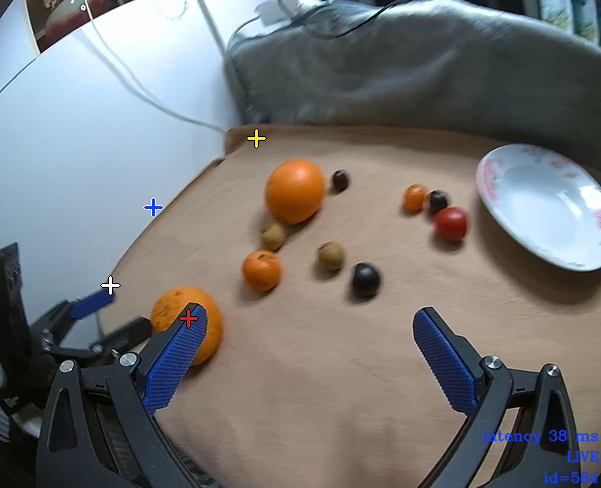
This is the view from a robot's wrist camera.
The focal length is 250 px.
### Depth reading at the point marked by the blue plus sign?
374mm

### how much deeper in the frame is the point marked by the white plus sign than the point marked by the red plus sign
224mm

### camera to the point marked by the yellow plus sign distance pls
440mm

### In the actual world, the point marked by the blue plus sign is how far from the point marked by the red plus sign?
360mm

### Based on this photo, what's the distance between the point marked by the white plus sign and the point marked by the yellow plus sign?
369mm

